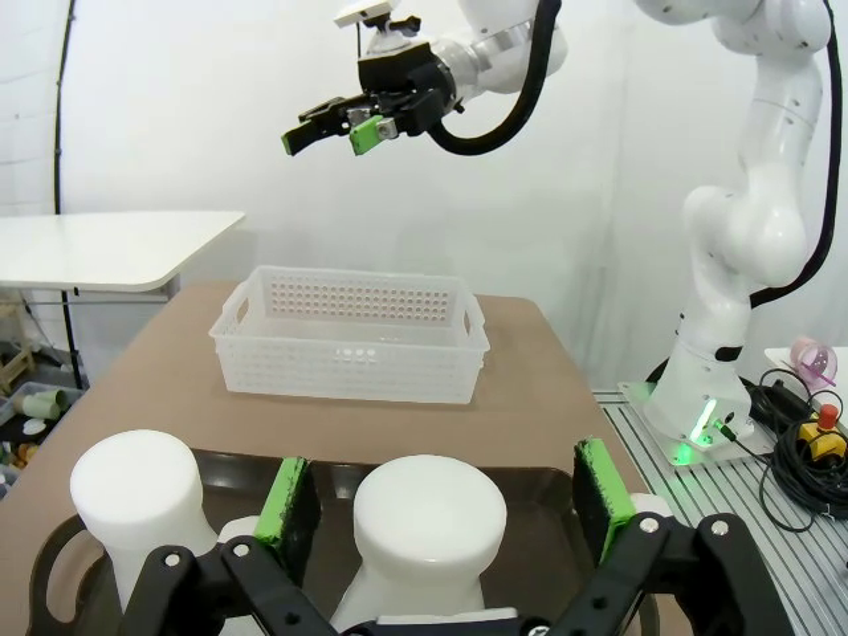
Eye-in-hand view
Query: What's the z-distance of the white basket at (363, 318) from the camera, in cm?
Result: Depth: 66.8 centimetres.
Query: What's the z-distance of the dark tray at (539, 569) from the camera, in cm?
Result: Depth: 31.7 centimetres.
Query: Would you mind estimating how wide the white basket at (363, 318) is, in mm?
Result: About 288 millimetres, judging by the image.
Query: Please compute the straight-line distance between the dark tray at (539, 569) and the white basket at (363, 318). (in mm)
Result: It comes to 433 millimetres.
